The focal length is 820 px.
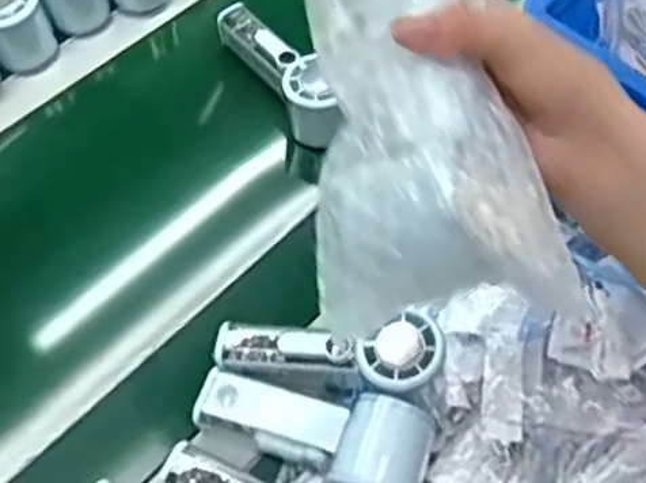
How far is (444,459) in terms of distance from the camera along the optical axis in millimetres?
559

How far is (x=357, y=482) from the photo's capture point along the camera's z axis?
51.6 cm

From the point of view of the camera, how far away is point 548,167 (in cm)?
32.9

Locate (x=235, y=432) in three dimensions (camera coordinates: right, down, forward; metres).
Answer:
(-0.057, 0.126, 0.568)

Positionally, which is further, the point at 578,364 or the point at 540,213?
the point at 578,364

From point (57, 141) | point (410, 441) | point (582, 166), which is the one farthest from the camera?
point (57, 141)

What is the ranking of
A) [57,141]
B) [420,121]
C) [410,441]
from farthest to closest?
[57,141], [410,441], [420,121]

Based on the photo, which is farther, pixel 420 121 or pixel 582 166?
pixel 582 166

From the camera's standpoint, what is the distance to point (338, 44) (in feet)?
0.988

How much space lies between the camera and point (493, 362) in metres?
0.561

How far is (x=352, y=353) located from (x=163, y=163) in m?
0.785

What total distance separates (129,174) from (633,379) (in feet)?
2.914

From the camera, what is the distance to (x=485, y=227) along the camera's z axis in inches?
11.01

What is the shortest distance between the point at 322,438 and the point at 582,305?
207 mm

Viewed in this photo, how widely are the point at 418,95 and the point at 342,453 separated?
0.304 metres

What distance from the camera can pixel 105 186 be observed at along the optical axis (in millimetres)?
1273

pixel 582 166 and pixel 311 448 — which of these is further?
pixel 311 448

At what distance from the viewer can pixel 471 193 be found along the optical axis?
27.9 centimetres

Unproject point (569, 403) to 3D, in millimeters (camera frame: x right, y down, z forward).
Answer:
(167, 109, 555)

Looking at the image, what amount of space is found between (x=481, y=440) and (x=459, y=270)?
0.959 ft

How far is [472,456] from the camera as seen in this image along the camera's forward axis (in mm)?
547

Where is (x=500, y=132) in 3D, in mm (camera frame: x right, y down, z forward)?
(65, -40, 295)
